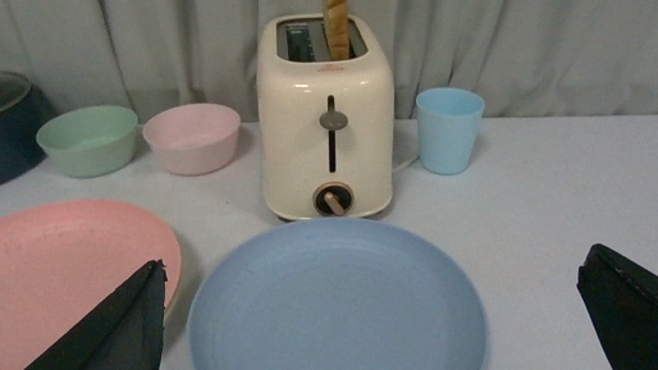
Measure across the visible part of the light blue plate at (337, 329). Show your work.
Actual size ≈ 21.7 cm
Edge pixels: (188, 334), (485, 334)
Size in the image = 485 − 188 = 297 px
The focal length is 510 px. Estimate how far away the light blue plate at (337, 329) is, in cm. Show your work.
Depth = focal length × actual size ÷ size in the image = 510 × 21.7 ÷ 297 = 37.3 cm
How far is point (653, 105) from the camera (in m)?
0.687
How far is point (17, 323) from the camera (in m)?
0.411
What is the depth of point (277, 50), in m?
0.507
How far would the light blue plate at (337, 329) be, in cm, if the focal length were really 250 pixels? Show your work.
Depth = focal length × actual size ÷ size in the image = 250 × 21.7 ÷ 297 = 18.3 cm
